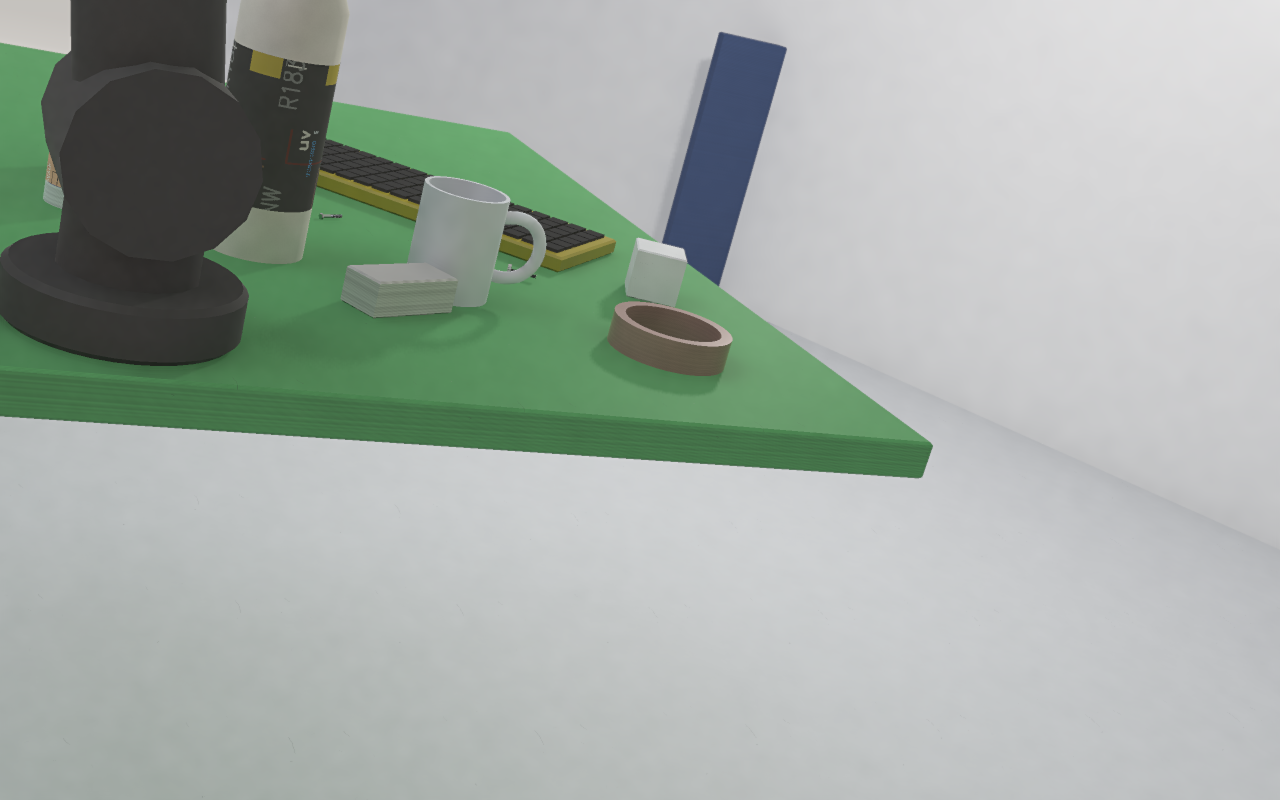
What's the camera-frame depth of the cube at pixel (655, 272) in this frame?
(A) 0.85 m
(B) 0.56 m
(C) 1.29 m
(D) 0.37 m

C

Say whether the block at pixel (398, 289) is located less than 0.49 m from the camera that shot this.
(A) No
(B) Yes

A

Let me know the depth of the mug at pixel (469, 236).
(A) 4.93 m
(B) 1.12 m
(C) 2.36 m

B

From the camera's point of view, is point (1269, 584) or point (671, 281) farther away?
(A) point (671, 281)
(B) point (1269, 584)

B

